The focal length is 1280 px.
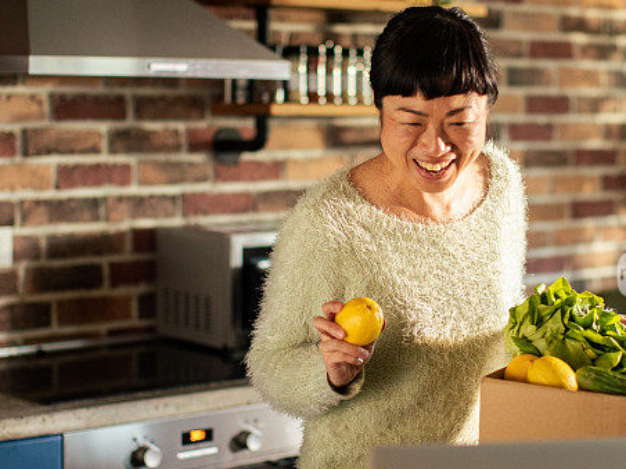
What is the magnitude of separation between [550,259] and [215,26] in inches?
66.3

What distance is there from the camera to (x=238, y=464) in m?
2.92

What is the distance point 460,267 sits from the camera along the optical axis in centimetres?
198

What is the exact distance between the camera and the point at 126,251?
340cm

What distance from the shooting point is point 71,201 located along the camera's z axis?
10.8 ft

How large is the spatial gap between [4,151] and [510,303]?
1.59 metres

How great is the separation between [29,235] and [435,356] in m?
1.60

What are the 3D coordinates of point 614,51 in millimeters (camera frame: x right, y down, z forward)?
(1050, -638, 4445)

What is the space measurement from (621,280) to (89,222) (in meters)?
1.87

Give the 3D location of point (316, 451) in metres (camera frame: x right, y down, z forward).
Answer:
(0.01, 0.34, 1.98)

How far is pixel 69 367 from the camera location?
3073 mm

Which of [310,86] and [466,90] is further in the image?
[310,86]

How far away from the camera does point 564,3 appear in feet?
14.0

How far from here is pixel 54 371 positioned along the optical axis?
3.03 metres

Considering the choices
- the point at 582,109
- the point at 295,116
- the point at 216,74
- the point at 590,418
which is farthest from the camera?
the point at 582,109

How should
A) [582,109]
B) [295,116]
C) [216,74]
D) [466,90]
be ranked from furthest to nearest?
[582,109] > [295,116] > [216,74] > [466,90]

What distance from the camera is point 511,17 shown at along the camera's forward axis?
4.13 m

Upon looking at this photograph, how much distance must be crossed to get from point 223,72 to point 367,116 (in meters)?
0.91

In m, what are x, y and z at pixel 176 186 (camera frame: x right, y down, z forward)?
(-0.37, -0.13, 3.47)

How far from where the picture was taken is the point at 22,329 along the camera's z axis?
3.25 meters

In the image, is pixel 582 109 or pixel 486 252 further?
pixel 582 109

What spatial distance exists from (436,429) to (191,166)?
1698mm

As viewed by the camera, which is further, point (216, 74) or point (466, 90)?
point (216, 74)
